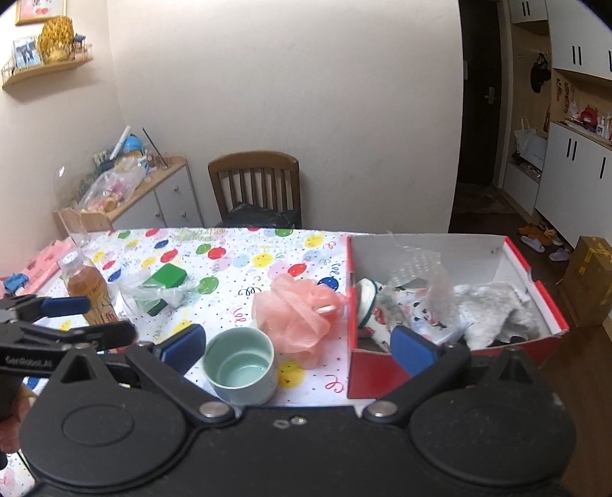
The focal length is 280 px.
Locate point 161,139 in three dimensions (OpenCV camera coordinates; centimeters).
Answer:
(-69.0, -61.1, 122.0)

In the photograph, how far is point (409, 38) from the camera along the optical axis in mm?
823

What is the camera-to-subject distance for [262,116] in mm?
1123

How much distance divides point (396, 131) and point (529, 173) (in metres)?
1.896

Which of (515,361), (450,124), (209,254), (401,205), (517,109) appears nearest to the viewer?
(515,361)

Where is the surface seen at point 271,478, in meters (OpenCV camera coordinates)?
(-0.005, 0.036, 0.037)

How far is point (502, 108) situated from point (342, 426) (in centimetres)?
325.0

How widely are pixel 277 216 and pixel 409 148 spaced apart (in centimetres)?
66.0

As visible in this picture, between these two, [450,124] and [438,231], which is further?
[438,231]

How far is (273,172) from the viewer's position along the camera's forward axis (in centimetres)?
123.7

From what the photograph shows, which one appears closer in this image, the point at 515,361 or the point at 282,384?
the point at 515,361

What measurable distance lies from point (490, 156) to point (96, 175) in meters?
3.322

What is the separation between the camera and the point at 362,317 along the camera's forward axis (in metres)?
0.339

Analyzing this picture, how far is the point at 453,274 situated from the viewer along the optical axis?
1.439ft

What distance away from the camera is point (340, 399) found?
0.324 metres

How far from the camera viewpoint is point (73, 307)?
22.0 cm

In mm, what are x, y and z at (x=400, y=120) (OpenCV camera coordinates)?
(429, -596, 1048)

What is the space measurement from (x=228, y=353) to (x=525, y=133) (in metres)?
3.086

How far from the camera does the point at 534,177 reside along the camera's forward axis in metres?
1.801

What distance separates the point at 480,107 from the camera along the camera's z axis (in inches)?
83.42

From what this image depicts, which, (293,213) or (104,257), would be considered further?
(293,213)

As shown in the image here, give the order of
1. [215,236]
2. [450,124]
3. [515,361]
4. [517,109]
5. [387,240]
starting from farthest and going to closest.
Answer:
1. [517,109]
2. [450,124]
3. [215,236]
4. [387,240]
5. [515,361]

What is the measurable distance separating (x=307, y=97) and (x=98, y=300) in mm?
1076
